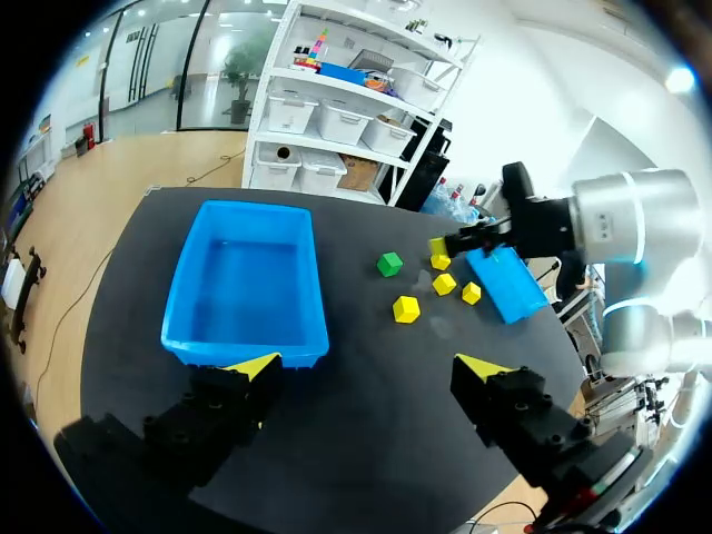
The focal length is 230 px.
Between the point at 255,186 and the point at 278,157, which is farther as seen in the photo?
the point at 255,186

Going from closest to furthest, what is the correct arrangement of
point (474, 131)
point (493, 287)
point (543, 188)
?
point (493, 287), point (474, 131), point (543, 188)

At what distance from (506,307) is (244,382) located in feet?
1.797

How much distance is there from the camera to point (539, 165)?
7.332 ft

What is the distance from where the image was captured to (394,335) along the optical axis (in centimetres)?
34.4

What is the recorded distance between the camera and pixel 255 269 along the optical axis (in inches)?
12.60

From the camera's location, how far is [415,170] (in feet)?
5.529

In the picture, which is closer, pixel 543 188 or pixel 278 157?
pixel 278 157

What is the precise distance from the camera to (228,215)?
0.990 feet

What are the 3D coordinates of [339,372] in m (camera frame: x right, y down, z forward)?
(-0.034, 0.125, 0.274)

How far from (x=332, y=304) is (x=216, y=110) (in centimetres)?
316.5

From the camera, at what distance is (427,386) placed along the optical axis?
0.303m

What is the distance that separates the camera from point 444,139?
5.371 ft

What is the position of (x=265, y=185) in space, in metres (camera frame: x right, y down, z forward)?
(-0.673, -0.575, 1.373)

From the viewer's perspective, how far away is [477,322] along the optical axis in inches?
17.32

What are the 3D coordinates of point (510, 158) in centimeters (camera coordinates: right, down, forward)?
(165.8, -131.7, 211.4)

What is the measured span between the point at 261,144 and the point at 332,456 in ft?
5.301

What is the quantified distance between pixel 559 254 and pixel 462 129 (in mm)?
2222

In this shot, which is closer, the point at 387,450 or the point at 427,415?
the point at 387,450

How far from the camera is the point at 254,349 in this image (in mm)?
185

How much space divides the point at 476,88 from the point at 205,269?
2.476 metres

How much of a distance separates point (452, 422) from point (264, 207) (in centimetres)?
42.1

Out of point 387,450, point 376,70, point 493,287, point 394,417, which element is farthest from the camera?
point 376,70
